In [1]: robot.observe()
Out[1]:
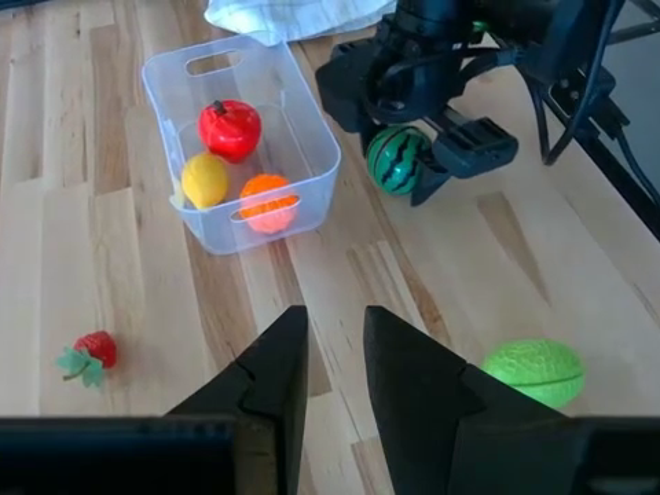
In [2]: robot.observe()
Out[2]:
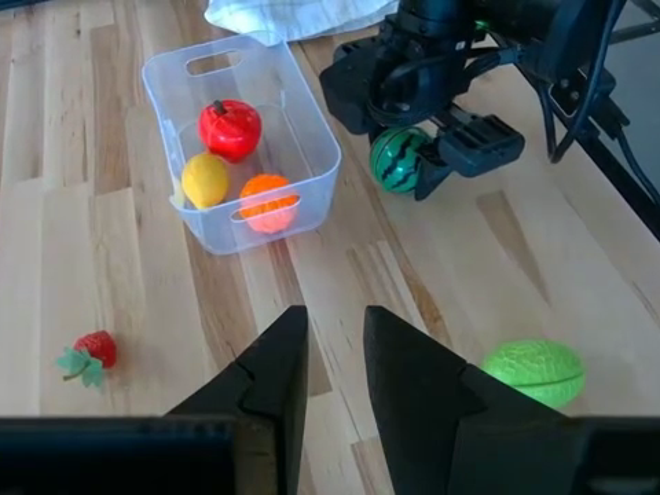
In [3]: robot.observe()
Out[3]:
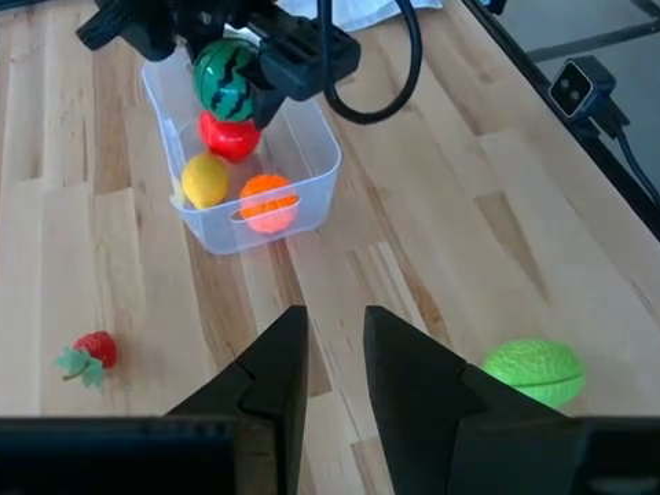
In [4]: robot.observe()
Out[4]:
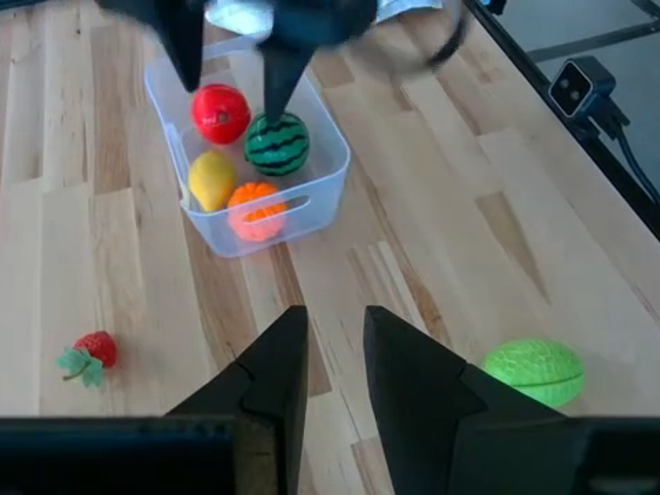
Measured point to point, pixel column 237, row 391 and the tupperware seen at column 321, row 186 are 29 centimetres apart.
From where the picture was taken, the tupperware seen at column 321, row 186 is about 35 centimetres away.
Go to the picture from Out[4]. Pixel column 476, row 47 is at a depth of 54 centimetres.
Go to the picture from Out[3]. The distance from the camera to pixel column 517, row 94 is 50 centimetres.
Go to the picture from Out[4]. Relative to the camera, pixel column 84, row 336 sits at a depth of 36 centimetres.
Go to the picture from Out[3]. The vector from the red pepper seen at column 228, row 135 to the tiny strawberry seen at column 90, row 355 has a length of 22 centimetres.
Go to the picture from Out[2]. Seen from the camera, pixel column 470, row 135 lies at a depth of 32 centimetres.
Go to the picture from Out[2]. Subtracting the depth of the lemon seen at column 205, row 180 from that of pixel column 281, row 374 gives -31 centimetres.
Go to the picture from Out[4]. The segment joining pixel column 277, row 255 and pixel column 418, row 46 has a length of 33 centimetres.
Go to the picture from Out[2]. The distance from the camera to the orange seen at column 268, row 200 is 34 centimetres.
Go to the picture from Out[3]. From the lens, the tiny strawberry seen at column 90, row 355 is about 32 centimetres away.
